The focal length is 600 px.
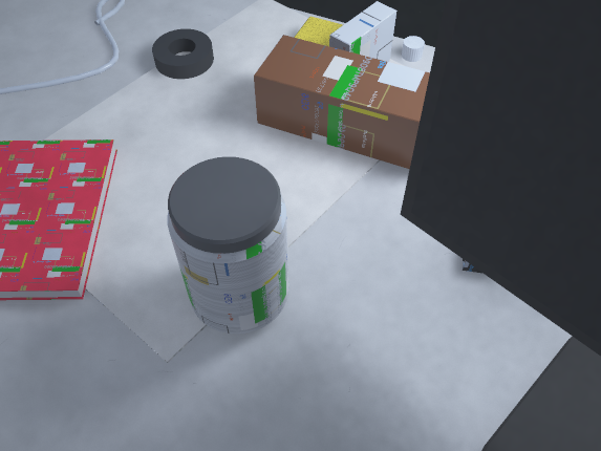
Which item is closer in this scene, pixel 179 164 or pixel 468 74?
pixel 468 74

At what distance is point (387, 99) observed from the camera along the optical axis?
1.920ft

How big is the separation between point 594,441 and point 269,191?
30.3cm

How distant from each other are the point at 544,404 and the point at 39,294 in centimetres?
42.7

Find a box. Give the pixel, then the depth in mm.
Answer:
(341, 99), 586 mm

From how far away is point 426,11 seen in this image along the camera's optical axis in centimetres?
191.6

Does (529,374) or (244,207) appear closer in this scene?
(244,207)

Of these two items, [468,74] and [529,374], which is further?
[529,374]

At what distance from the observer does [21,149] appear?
61.7 centimetres

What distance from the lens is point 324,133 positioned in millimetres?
630

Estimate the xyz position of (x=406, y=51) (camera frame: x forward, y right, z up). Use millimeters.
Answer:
(720, 126, 207)

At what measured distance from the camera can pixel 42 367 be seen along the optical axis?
494 millimetres

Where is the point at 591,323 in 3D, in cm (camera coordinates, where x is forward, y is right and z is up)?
(37.4, 17.9, -6.0)

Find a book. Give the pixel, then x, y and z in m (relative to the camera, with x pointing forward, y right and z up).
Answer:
(35, 220), at (0.562, -0.248, 0.004)

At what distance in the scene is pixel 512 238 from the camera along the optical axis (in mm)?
380

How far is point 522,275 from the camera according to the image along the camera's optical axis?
15.49 inches

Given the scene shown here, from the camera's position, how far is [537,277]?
1.262 ft

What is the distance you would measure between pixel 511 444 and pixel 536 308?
0.114m

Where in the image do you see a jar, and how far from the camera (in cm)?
[231,242], 40.5 cm
